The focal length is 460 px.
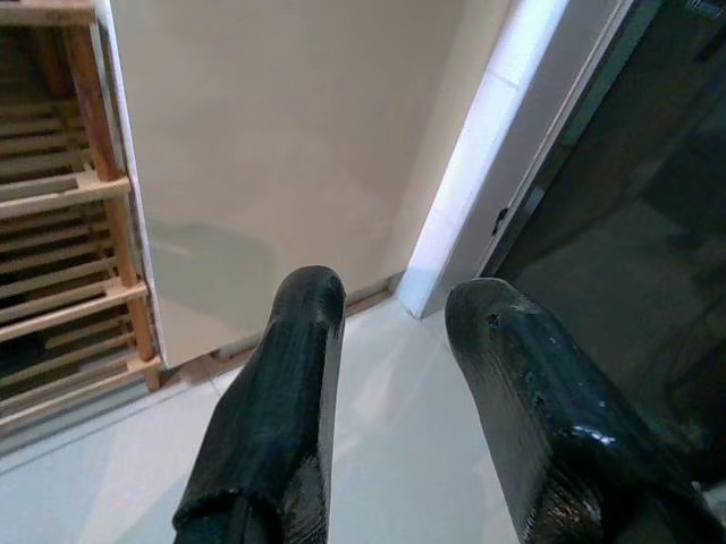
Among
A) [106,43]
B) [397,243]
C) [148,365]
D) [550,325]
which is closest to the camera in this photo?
[550,325]

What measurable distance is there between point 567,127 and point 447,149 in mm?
220

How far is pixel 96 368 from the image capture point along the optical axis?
737 mm

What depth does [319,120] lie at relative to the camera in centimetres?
59.7

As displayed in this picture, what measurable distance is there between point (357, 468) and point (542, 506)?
2.655 feet

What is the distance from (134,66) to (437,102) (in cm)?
45.2

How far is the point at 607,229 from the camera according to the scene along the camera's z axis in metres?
0.85

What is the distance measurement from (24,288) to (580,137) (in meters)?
0.92

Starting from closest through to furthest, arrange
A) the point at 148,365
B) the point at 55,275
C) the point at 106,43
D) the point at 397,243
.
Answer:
1. the point at 106,43
2. the point at 55,275
3. the point at 148,365
4. the point at 397,243

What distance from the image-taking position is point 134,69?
16.87 inches

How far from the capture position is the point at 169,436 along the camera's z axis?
2.547ft

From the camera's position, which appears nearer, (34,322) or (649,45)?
(34,322)

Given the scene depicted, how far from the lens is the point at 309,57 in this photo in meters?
0.52

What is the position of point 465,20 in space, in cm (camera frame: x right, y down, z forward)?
(14.4, -34.6, 64.3)

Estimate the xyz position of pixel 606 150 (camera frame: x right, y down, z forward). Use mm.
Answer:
(430, -206, 809)

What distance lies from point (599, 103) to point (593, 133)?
0.164ft

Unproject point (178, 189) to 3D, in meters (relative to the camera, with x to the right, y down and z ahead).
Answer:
(-0.219, -0.091, 0.545)

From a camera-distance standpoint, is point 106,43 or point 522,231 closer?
point 106,43

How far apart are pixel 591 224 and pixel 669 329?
0.24 meters

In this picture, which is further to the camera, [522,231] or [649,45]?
[522,231]

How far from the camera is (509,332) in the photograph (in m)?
0.07

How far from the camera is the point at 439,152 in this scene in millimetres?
818

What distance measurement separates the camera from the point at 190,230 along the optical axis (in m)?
0.60
